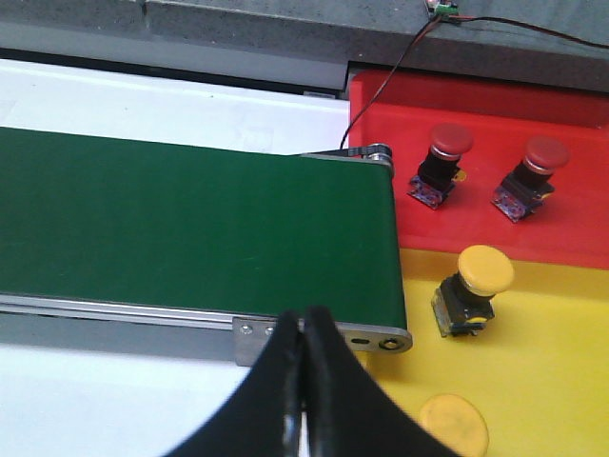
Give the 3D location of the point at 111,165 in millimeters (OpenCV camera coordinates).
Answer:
(-146, -40, 364)

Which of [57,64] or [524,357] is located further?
[57,64]

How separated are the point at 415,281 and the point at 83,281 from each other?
25.5 cm

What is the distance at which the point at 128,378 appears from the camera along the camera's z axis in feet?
1.082

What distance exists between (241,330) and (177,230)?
85mm

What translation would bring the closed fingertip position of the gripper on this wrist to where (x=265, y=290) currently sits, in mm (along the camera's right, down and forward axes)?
(-27, 16, 188)

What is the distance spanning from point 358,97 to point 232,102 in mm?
144

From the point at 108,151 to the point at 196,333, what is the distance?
0.160m

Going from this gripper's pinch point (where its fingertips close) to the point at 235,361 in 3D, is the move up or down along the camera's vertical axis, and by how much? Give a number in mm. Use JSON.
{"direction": "down", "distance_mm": 72}

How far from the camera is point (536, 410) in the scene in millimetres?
333

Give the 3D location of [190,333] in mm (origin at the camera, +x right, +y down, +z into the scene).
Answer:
(-80, 84, 340)

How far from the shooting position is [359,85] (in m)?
0.526

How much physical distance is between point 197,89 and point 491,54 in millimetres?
325

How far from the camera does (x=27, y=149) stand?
1.203 ft

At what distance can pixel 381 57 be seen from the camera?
505 mm

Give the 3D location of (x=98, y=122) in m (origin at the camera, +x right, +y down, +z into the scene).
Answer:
(-0.216, -0.101, 0.502)

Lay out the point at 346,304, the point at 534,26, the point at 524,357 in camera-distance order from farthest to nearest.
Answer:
the point at 534,26, the point at 524,357, the point at 346,304

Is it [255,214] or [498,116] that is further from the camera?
[498,116]

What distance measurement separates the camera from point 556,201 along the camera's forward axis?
471mm

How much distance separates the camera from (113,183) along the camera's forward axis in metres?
0.353

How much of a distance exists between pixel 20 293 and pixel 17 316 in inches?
1.84

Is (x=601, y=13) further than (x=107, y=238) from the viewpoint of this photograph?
Yes

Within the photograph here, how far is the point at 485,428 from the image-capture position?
9.92 inches

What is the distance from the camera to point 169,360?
341mm

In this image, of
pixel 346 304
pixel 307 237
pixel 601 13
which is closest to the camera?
pixel 346 304

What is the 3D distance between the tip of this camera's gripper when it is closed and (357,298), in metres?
0.194

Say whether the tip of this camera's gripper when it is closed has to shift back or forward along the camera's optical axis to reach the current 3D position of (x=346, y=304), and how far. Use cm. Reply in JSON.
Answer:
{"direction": "forward", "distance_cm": 18.6}
